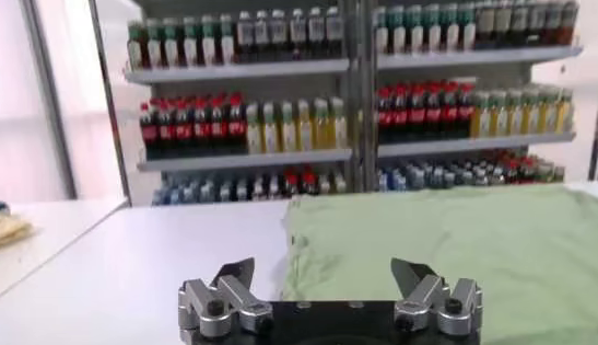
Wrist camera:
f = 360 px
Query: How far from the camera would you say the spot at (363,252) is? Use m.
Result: 0.49m
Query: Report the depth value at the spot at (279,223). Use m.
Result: 0.61m
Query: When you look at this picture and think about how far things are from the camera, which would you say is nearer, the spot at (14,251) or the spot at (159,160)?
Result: the spot at (14,251)
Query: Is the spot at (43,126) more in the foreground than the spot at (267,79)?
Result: no
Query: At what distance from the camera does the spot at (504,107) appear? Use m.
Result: 1.53m
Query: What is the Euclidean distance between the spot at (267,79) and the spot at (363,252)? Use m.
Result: 1.40m
